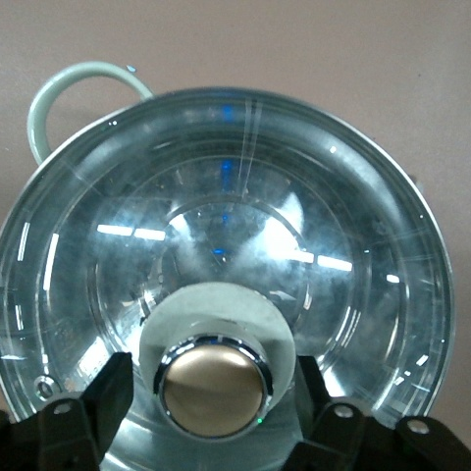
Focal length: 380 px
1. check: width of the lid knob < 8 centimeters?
yes
